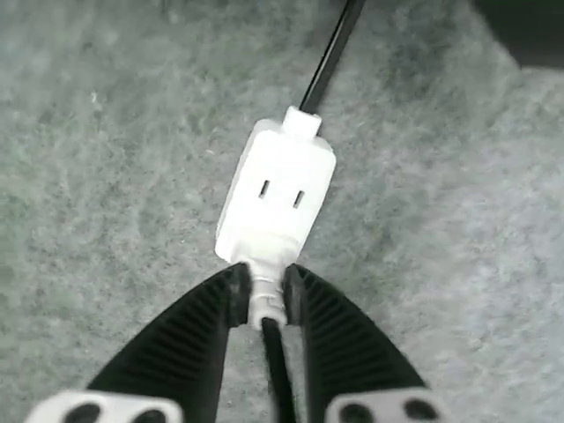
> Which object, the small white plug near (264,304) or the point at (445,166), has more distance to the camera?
The farther one is the point at (445,166).
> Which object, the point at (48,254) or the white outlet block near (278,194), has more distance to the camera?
The farther one is the point at (48,254).
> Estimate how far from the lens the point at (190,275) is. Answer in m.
Maybe 0.166 m.
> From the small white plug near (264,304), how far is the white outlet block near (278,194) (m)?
Just about 0.035 m.
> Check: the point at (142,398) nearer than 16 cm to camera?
yes
